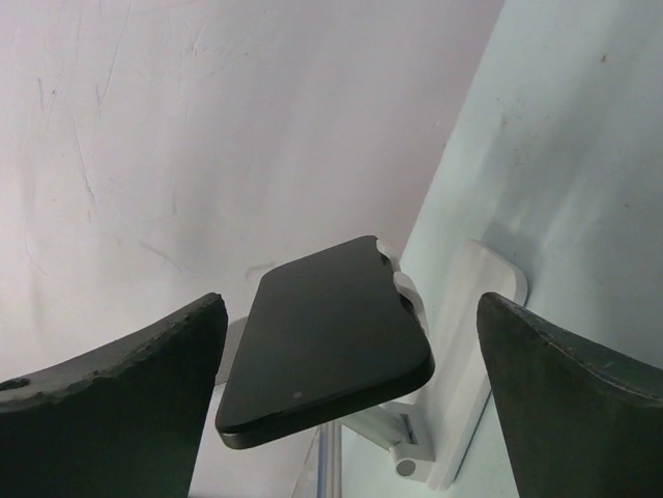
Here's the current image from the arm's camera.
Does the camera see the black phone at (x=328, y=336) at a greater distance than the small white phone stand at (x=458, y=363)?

No.

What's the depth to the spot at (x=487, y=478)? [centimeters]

About 16.8 cm.

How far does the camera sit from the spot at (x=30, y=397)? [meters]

About 0.069 m.

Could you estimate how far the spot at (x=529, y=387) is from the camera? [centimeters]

About 10.4 cm.

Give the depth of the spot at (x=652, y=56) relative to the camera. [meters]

About 0.134 m.

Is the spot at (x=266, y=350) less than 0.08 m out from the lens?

No.

